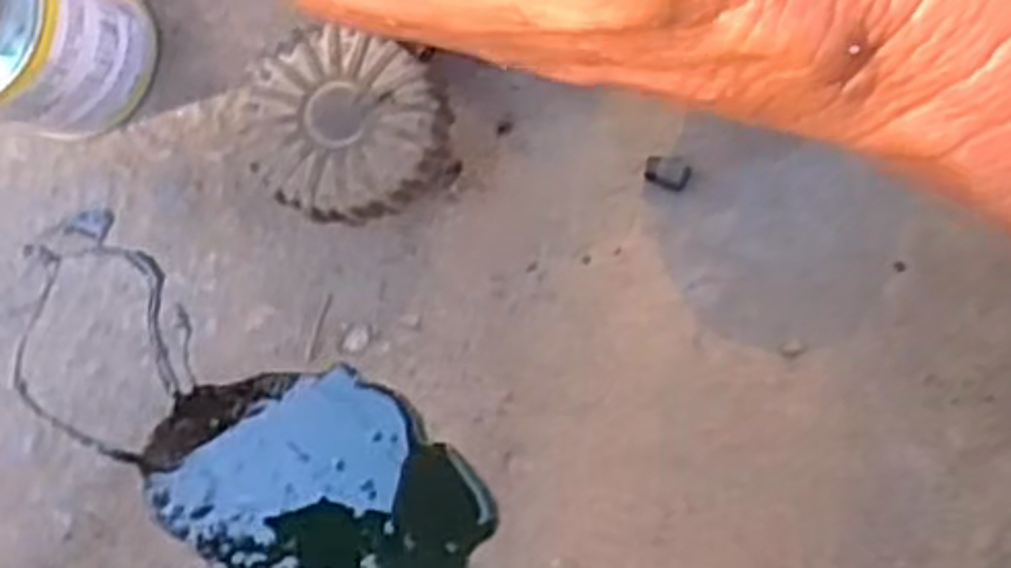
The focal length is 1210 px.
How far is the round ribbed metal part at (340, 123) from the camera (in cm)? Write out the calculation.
Edges: (255, 120), (452, 120)
Actual span ≈ 7.1 cm
Span in pixels = 452 - 255 = 197 px
Depth = focal length × actual span / span in pixels = 1210 × 7.1 / 197 = 43.6 cm
